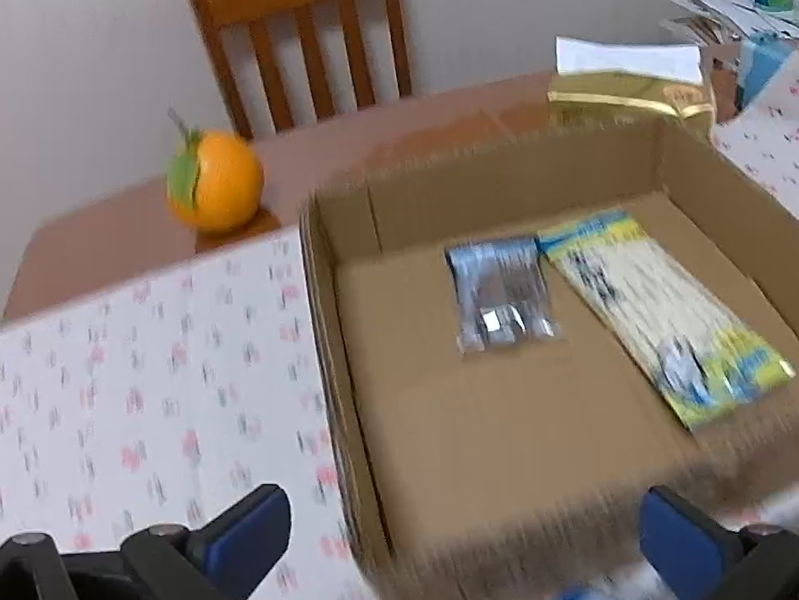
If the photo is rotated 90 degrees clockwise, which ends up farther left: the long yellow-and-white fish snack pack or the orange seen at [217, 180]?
the long yellow-and-white fish snack pack
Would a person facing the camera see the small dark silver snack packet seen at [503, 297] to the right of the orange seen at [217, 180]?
no
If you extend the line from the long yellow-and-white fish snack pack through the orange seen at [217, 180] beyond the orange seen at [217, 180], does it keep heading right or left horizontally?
left
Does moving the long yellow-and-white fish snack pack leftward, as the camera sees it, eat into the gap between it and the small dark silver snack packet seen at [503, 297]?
yes
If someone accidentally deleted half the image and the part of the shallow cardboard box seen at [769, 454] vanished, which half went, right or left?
right
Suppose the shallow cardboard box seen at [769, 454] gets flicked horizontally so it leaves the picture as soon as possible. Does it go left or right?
right
